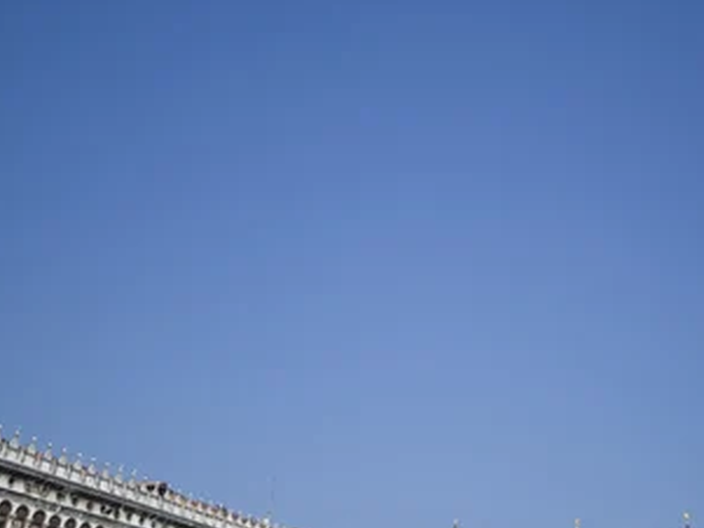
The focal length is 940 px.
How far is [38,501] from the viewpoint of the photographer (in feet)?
138

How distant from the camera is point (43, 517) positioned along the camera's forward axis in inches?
1663

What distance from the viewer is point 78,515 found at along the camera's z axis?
144 feet

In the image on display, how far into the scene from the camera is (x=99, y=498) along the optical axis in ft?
148

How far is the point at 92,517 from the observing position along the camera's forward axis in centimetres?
4468

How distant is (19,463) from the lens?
41184 mm

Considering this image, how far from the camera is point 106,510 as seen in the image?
45548 millimetres
